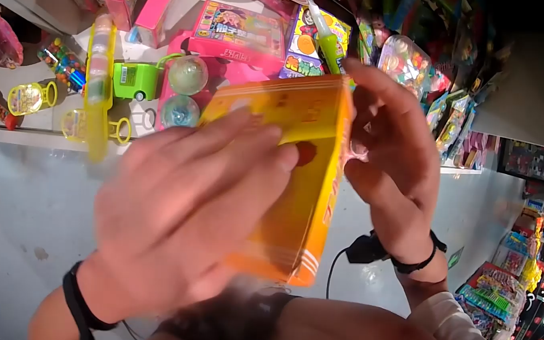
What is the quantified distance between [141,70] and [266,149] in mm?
216

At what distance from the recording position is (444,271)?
275 millimetres

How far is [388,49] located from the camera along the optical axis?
292 mm

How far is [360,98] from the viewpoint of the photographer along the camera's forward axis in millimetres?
161

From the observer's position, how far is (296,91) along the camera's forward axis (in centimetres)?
13.4

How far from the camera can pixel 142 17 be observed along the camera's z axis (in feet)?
0.578

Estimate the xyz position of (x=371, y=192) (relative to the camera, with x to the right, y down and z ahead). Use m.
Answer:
(0.056, 0.013, 0.131)

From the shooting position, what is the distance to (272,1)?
0.950ft

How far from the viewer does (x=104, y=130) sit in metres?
0.223

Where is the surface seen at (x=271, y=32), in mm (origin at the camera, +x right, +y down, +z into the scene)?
(1, -170, 272)

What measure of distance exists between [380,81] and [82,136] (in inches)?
11.67

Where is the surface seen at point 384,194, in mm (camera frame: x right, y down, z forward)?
(63, 15, 128)

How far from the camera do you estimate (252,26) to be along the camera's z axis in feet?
0.864

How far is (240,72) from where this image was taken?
0.943 ft
